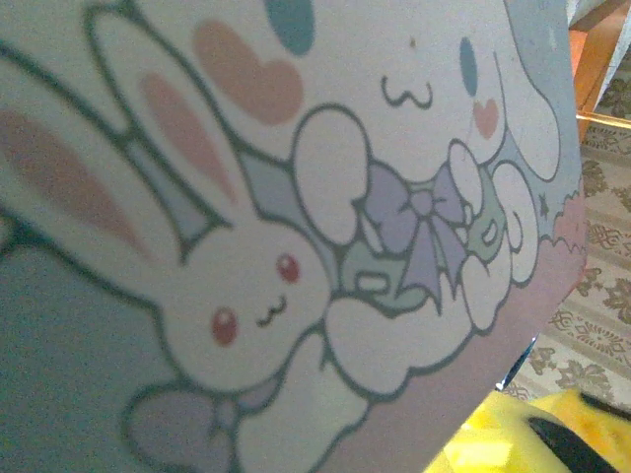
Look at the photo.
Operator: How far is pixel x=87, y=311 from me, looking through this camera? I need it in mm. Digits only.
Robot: 38
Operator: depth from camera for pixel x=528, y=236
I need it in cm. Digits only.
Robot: 7.9
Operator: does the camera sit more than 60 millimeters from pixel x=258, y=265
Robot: No.
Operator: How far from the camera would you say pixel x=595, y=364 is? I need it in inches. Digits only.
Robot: 22.0
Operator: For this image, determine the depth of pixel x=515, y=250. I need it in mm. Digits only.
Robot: 76
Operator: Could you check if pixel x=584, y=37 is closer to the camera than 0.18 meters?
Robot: No.
